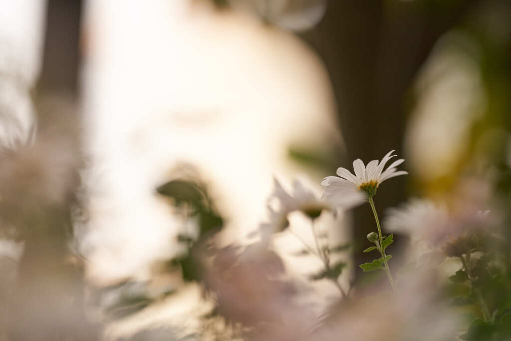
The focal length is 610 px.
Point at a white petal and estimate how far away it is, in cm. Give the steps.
Position in the image: (345, 196)
Endpoints: (323, 197), (365, 195)
Size in pixels = √((365 − 323)² + (197 − 195)²) = 42 px
True size ≈ 2.5 cm
Depth = focal length × true size / size in pixels = 610 × 2.5 / 42 = 36.3 cm
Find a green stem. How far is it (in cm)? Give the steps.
Position in the image: (381, 243)
Endpoints: (370, 196), (393, 291)
Size in pixels = √((393 − 370)² + (291 − 196)²) = 98 px
True size ≈ 5.3 cm
Depth = focal length × true size / size in pixels = 610 × 5.3 / 98 = 33.0 cm
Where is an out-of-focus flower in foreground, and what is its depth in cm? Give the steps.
Position in the image: (440, 226)
Endpoints: (387, 216), (490, 232)
Size in pixels = √((490 − 387)² + (232 − 216)²) = 104 px
True size ≈ 6.6 cm
Depth = focal length × true size / size in pixels = 610 × 6.6 / 104 = 38.7 cm
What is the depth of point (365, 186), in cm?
35.6
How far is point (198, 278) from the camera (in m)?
0.495
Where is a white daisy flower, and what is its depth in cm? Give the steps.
Position in the image: (360, 181)
Endpoints: (324, 197), (403, 161)
Size in pixels = √((403 − 324)² + (197 − 161)²) = 87 px
True size ≈ 5.0 cm
Depth = focal length × true size / size in pixels = 610 × 5.0 / 87 = 35.1 cm
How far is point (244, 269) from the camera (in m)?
0.463
